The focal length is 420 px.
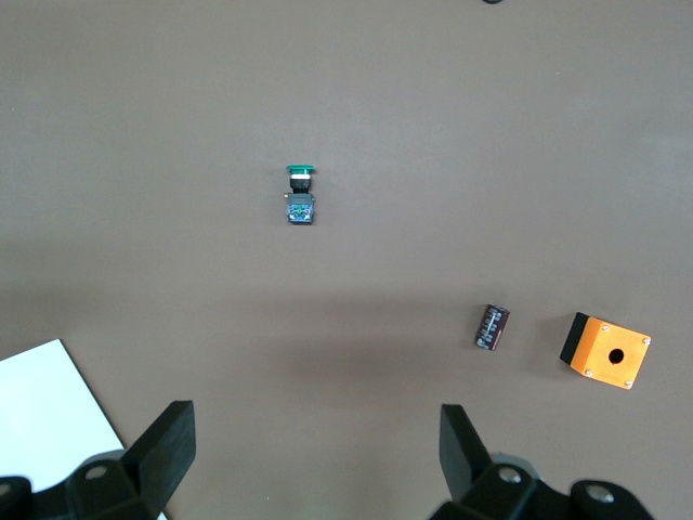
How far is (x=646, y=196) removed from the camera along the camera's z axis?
23.33 inches

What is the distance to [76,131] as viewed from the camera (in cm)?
59.1

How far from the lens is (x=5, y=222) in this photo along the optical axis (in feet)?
2.00

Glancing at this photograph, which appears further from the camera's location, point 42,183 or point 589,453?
point 589,453

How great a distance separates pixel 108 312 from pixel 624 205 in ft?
2.53

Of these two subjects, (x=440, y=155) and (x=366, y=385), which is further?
(x=366, y=385)

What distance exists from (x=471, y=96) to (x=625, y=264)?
13.00 inches

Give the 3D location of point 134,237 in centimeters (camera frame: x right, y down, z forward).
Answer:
(-31.3, -3.5, 60.9)

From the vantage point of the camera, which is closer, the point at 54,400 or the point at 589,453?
the point at 54,400

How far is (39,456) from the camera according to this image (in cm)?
54.4

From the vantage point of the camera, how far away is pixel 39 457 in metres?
0.54

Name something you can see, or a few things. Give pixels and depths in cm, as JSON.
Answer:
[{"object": "button", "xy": [299, 195], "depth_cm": 57.0}]

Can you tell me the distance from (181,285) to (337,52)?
39.9 cm

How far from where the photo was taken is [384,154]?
59.0cm

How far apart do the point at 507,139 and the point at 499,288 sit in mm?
213

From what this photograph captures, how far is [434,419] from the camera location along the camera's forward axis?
0.64 metres

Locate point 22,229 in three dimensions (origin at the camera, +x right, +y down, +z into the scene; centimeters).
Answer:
(-48.0, -4.8, 60.9)

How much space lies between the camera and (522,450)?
642mm
